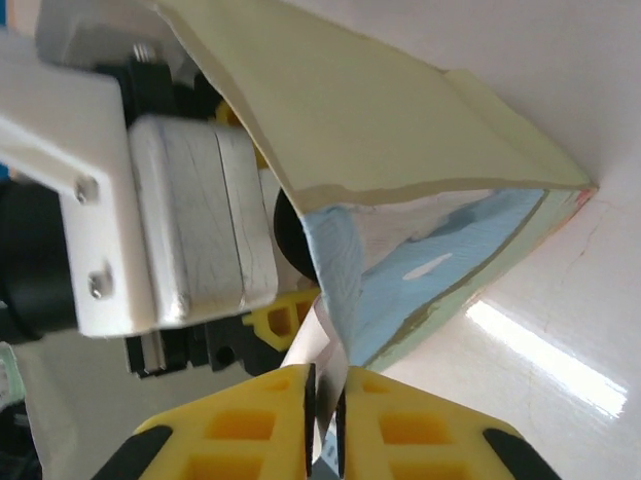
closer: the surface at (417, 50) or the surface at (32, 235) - the surface at (32, 235)
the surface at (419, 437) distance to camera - 2.9 inches
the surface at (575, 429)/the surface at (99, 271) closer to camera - the surface at (99, 271)
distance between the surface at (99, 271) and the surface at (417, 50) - 12.0 inches
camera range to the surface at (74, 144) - 3.0 inches
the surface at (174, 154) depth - 3.1 inches
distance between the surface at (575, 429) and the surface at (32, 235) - 13.2 inches
